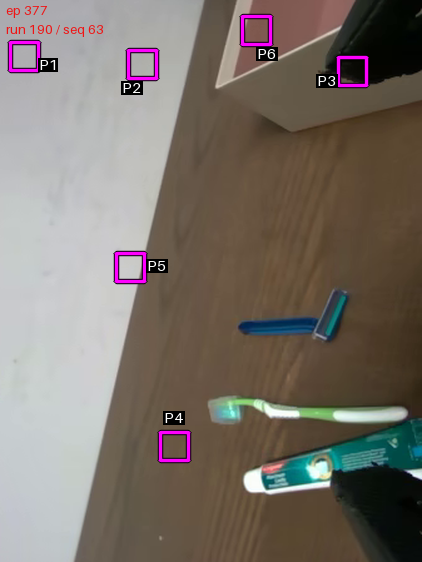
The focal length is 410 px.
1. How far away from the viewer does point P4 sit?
17.4 inches
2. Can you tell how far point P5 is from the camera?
24.0 inches
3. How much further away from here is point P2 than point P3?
19.8 inches
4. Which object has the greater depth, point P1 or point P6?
point P1
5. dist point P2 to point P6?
11.9 inches
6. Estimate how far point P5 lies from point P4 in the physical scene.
10.8 inches
